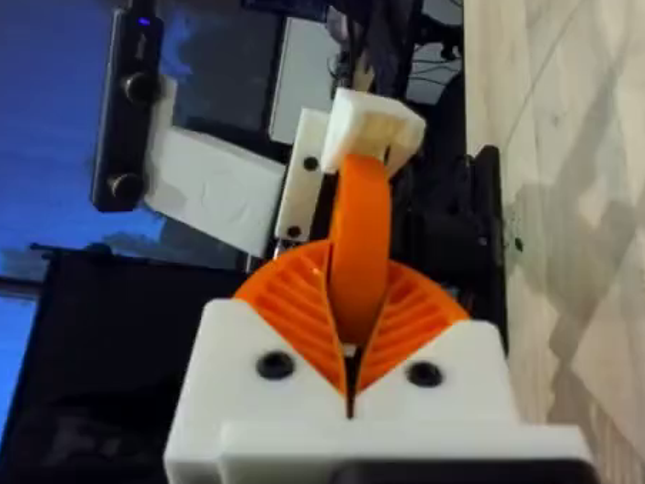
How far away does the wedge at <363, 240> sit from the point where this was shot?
approx. 17.6 cm
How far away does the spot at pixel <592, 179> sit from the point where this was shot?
approx. 33.2 cm
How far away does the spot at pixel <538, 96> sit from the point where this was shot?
approx. 41.9 cm
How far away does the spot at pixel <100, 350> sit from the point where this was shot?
approx. 167.3 cm
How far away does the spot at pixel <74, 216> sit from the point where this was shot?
approx. 216.5 cm
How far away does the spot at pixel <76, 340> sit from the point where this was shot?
approx. 167.5 cm
